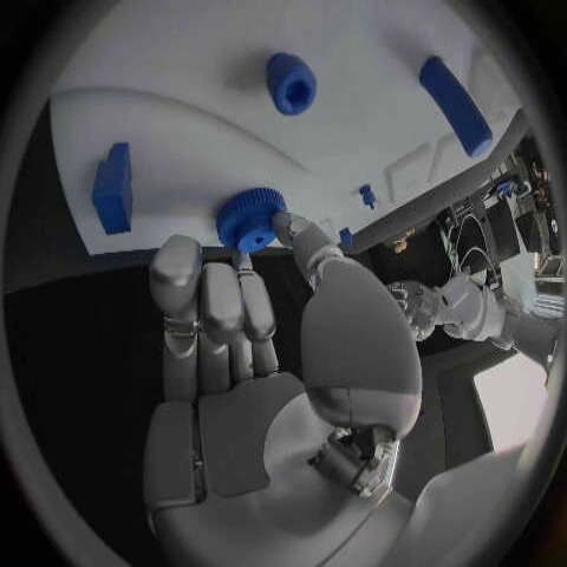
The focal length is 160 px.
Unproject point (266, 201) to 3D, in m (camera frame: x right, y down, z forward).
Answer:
(-0.009, -0.047, 0.107)

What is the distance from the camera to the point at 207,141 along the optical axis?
0.192ft

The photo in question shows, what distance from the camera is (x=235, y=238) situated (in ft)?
0.407

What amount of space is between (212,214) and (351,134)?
0.347ft

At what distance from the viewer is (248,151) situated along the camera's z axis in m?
0.074

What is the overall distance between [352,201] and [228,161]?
0.151 meters

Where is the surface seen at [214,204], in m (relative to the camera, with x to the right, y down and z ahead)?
(-0.046, -0.045, 0.103)

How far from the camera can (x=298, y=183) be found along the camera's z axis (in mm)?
113

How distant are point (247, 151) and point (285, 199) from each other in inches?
2.31

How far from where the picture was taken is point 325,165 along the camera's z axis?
3.64 inches

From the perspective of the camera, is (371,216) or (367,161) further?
(371,216)

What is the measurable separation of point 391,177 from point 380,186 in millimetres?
26

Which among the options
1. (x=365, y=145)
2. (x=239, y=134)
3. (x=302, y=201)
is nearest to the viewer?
(x=239, y=134)

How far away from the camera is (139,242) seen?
0.319ft

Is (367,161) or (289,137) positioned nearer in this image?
(289,137)

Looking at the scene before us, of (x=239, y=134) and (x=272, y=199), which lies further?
(x=272, y=199)

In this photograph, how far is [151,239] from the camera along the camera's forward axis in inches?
3.99

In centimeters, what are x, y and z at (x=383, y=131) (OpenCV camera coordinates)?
(6.9, -8.0, 7.3)

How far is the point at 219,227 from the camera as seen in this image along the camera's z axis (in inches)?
4.40

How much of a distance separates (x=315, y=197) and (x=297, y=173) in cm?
4.4

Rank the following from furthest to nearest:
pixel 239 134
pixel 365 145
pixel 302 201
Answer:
pixel 302 201
pixel 365 145
pixel 239 134

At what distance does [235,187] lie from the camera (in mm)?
95
